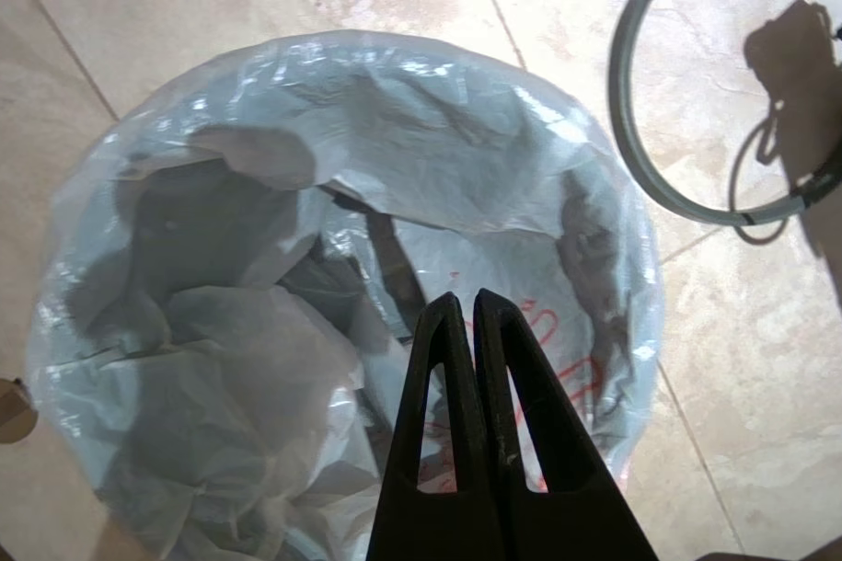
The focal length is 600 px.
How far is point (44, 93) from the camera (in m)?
0.450
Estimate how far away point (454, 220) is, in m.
0.282
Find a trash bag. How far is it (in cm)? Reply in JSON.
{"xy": [354, 173], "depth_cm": 27.0}
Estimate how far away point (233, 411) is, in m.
0.287
